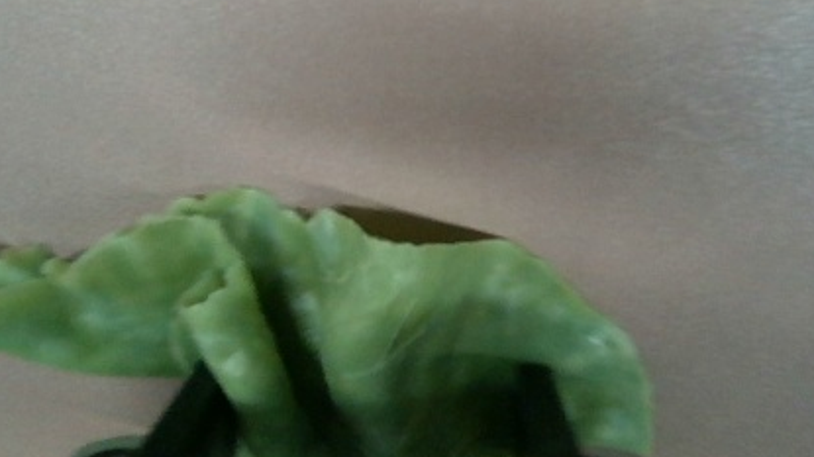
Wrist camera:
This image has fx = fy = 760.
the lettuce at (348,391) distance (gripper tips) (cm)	3.8
